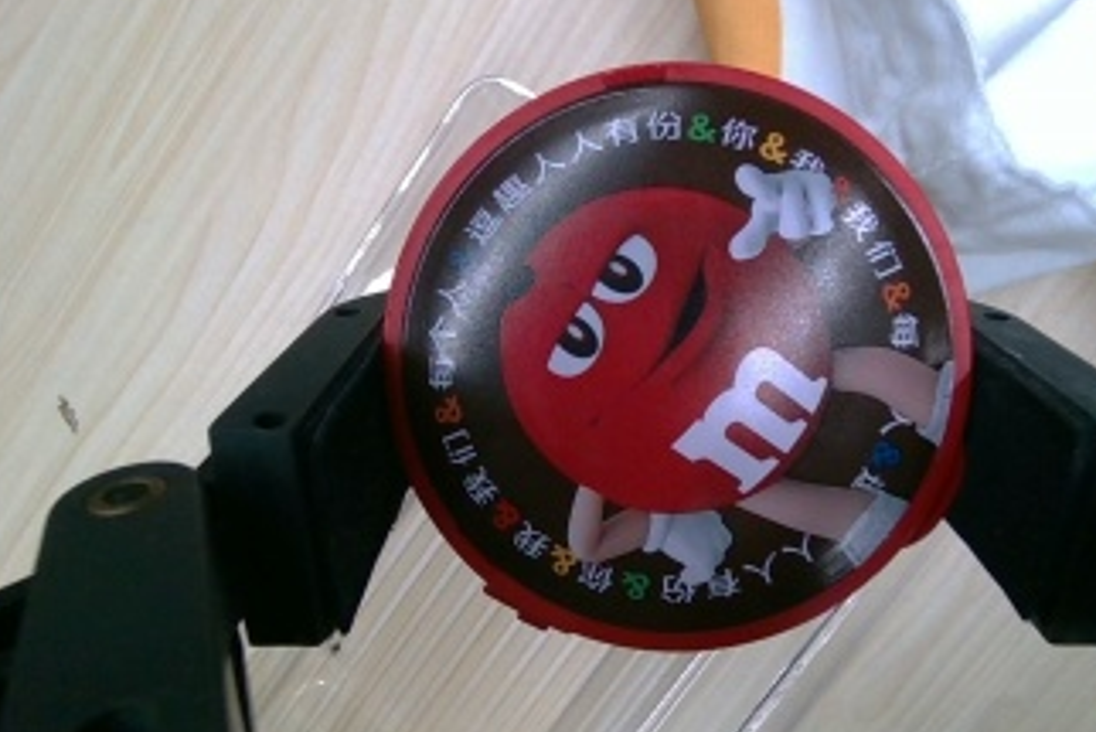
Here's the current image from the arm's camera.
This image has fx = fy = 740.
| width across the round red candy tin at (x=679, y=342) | 5.9 cm |
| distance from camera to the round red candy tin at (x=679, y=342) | 7.2 cm |
